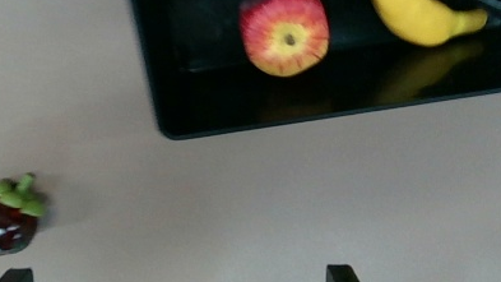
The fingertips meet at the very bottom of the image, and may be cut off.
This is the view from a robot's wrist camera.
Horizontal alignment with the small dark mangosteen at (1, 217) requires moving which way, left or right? left
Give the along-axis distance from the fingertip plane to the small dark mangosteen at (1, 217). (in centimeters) around 26.8cm
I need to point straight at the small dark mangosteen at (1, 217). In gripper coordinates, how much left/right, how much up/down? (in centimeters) left: 17.9cm, down: 7.4cm
